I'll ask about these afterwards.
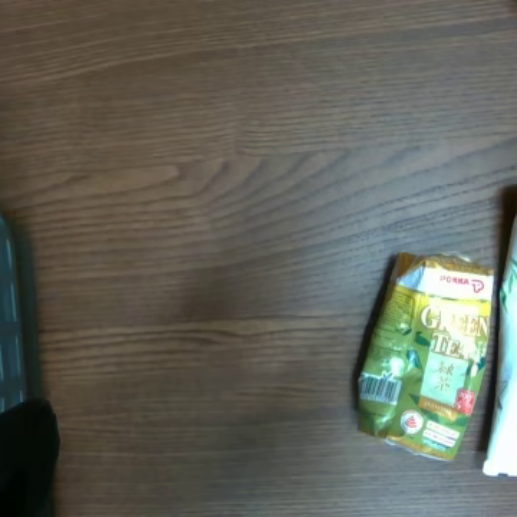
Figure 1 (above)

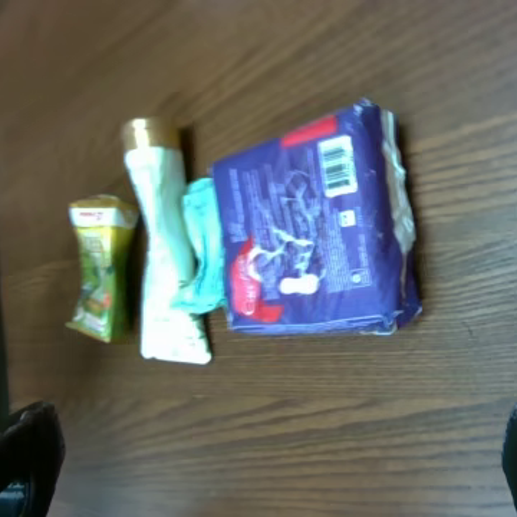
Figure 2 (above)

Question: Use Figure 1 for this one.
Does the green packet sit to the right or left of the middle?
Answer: right

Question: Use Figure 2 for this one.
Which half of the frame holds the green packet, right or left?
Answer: left

